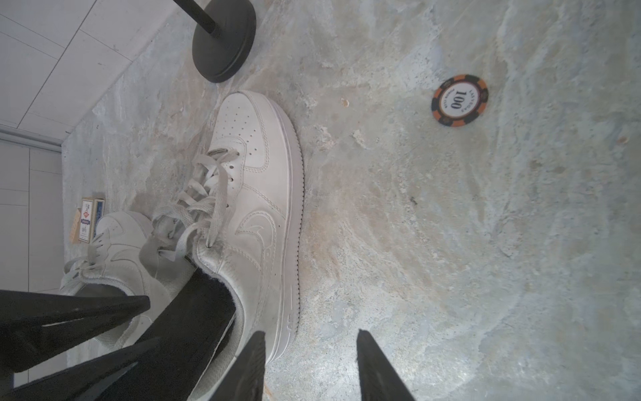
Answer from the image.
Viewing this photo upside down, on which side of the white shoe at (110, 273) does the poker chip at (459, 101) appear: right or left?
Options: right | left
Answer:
left
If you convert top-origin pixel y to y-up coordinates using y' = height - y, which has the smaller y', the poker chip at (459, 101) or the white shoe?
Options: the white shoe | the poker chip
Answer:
the white shoe
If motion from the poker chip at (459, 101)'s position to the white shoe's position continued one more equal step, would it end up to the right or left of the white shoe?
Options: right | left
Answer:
left
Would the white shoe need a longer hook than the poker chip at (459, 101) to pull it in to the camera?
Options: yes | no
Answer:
yes
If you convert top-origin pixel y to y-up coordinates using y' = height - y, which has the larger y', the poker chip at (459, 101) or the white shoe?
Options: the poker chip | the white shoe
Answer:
the poker chip
